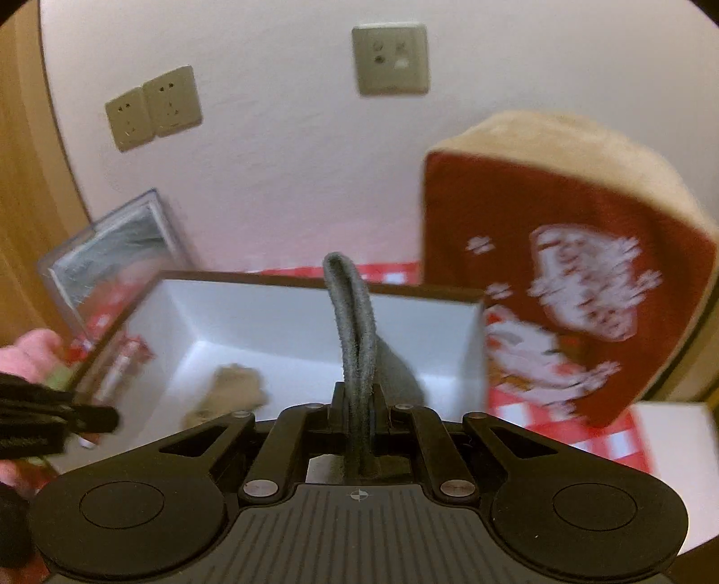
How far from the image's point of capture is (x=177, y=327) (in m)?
0.371

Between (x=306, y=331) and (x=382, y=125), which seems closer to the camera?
(x=306, y=331)

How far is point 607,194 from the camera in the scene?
153 mm

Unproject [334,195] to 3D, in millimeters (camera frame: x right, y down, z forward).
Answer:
(-32, -157, 438)

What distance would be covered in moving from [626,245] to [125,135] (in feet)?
2.001

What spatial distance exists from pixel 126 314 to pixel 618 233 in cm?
43.1

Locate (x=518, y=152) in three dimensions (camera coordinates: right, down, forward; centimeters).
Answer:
(10.5, -10.4, 18.6)

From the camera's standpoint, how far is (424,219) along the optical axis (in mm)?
253

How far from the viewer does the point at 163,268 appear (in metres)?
0.445

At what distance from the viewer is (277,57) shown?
12.36 inches

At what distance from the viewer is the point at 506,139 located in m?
0.208

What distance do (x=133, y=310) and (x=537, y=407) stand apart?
0.429 m

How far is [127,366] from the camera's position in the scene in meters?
0.296

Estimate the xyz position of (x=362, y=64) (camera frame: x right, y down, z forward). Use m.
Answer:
(0.006, -0.288, 0.316)

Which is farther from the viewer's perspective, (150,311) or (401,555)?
(150,311)

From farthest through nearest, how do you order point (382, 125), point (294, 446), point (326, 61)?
point (382, 125) > point (326, 61) > point (294, 446)

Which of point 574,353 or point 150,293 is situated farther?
point 150,293

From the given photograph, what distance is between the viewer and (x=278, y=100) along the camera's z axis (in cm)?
35.3

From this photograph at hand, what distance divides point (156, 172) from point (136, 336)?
27.4cm

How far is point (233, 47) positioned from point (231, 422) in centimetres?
43.7

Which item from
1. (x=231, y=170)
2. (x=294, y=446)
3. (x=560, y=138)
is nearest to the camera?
(x=294, y=446)

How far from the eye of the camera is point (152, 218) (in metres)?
0.418

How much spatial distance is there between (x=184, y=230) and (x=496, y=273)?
0.470 m
